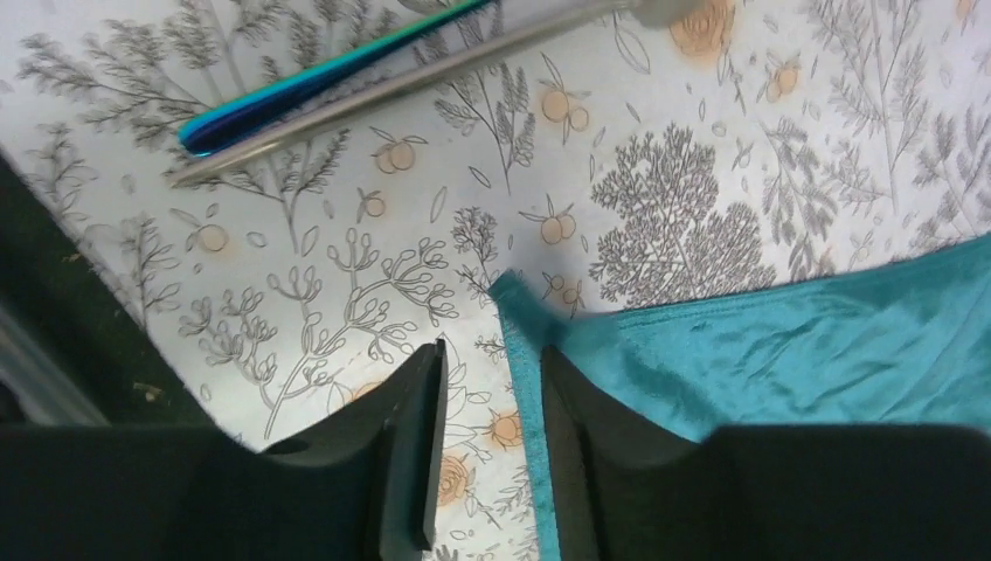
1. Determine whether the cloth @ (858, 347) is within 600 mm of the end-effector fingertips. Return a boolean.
True
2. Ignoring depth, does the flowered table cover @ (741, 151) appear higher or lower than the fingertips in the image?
Higher.
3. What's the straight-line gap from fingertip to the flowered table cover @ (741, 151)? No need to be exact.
Approximately 15 cm.
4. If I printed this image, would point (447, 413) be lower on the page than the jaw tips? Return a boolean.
True.
